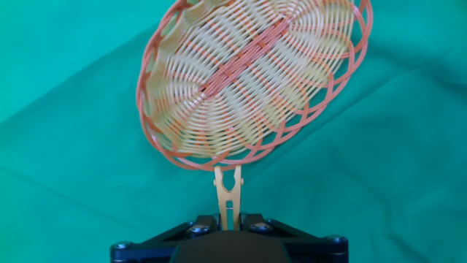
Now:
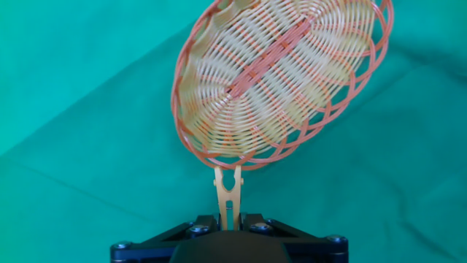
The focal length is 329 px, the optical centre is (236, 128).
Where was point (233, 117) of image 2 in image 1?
[207, 117]
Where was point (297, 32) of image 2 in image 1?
[274, 32]
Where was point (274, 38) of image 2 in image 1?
[251, 37]
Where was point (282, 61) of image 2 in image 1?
[260, 61]
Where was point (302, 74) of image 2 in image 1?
[280, 76]
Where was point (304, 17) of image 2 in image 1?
[282, 17]
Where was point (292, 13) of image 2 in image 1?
[270, 12]
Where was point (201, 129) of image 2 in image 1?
[172, 128]
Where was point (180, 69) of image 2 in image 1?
[147, 63]
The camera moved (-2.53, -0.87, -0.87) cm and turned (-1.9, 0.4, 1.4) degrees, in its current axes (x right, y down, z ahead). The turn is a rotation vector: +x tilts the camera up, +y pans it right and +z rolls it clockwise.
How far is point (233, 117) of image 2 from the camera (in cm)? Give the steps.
Same point in image 1: (207, 117)
Lens distortion: small
With the camera's turn undone = (207, 117) rotated by (1.9, -0.4, -1.4) degrees = (204, 107)
Disparity in x = 204 - 233 = -29 px
Pixels from centre = 204 - 236 = -32 px
Depth = (focal length * move right - pixels from centre * move ahead) / disparity = (329 * (-2.53) - (-32) * (-0.87)) / (-29) = (-832.37 - 27.84) / (-29) = -860.21 / (-29) = 29.7 cm
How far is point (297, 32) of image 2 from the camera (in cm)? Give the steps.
Same point in image 1: (274, 32)
Lens distortion: small
With the camera's turn undone = (274, 32) rotated by (1.9, -0.4, -1.4) degrees = (270, 19)
Disparity in x = 270 - 297 = -27 px
Pixels from centre = 270 - 236 = 34 px
Depth = (focal length * move right - pixels from centre * move ahead) / disparity = (329 * (-2.53) - 34 * (-0.87)) / (-27) = (-832.37 - (-29.58)) / (-27) = -802.79 / (-27) = 29.7 cm
